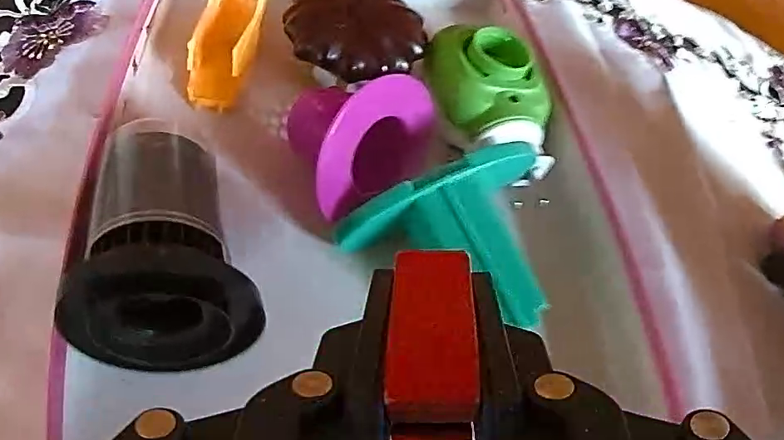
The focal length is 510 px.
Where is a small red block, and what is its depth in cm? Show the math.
Pixel: (431, 335)
Edges: (384, 353), (480, 356)
Size in pixels = √((480 − 384)² + (356 − 353)²) = 96 px
Physical size ≈ 1.6 cm
Depth = focal length × physical size / size in pixels = 510 × 1.6 / 96 = 8.5 cm
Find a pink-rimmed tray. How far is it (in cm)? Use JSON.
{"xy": [578, 250], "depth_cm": 20.3}
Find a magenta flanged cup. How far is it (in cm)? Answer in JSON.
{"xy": [366, 136], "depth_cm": 17.6}
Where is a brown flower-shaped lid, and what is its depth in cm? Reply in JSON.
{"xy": [353, 20], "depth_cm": 20.4}
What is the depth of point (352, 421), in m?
0.069
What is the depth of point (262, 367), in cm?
14.5
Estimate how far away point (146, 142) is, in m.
0.137
